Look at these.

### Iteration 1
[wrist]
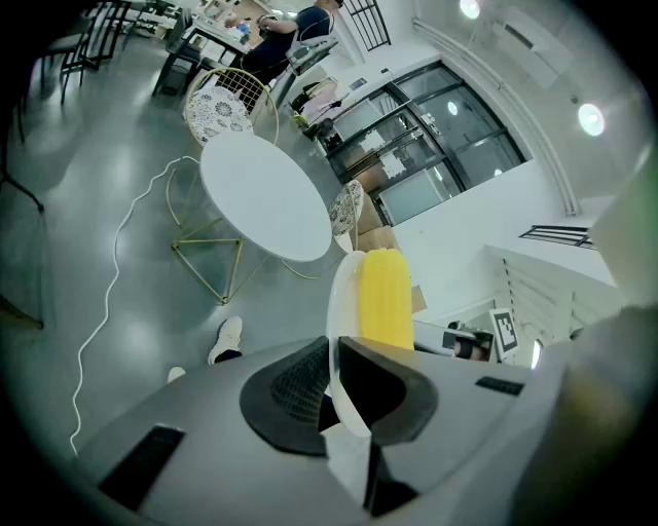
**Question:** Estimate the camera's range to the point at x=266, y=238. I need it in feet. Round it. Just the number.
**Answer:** 1

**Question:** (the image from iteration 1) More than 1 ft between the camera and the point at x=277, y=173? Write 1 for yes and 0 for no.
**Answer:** 1

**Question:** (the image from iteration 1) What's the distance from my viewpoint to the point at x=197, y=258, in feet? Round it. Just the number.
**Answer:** 2


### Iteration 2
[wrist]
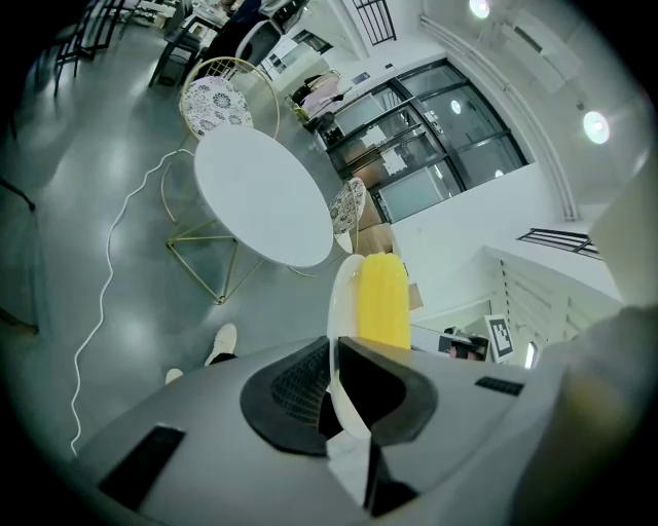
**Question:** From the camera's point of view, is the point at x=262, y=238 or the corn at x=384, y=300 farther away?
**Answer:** point at x=262, y=238

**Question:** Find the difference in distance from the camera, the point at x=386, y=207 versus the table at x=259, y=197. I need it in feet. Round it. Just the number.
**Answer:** 10

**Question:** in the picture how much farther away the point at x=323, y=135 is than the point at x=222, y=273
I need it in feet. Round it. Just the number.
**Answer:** 9

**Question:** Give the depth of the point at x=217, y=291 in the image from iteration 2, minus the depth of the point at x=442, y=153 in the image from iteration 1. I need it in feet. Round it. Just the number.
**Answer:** -6

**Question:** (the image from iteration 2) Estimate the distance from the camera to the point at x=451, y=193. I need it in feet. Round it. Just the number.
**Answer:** 9

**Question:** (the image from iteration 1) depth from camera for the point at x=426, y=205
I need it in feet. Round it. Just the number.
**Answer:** 10

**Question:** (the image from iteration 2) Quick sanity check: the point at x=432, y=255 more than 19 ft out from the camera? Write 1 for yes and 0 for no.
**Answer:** 0

